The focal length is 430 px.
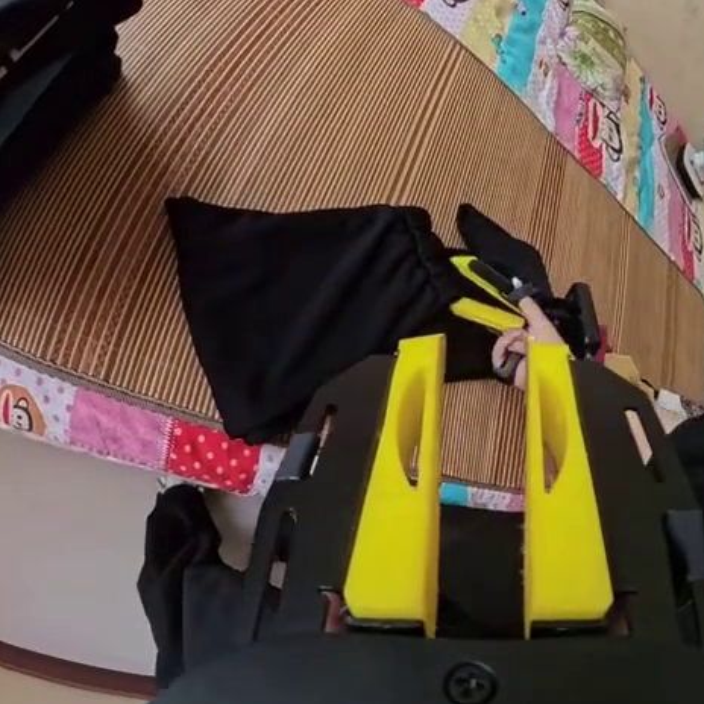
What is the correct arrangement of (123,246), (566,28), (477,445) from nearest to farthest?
(123,246)
(477,445)
(566,28)

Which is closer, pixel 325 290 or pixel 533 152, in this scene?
pixel 325 290

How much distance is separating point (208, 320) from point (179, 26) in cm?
49.0

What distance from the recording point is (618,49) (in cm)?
114.2

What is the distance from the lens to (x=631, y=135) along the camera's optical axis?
4.051 ft

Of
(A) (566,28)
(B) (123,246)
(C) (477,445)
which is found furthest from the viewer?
(A) (566,28)

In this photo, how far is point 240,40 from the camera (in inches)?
24.42

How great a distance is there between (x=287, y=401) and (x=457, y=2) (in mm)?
1046

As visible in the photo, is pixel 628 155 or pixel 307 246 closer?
pixel 307 246

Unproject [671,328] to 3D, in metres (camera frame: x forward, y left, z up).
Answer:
(1.169, -1.074, 0.084)

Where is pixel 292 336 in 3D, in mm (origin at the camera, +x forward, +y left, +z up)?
(606, 84, 22)

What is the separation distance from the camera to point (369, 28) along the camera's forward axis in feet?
2.42

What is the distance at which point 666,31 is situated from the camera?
113.4cm

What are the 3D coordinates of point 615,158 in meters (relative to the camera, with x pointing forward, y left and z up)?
(1.152, -0.842, 0.671)

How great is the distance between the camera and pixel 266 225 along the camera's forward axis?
1.997 ft

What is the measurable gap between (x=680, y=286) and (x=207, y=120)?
1.59m

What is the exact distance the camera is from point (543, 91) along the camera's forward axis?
1011 mm

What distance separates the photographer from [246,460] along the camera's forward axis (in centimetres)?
57.4

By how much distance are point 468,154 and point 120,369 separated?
74.8cm

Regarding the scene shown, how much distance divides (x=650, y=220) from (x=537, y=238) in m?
0.72

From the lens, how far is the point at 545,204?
0.92 metres

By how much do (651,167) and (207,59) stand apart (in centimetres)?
158.8

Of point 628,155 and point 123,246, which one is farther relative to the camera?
point 628,155
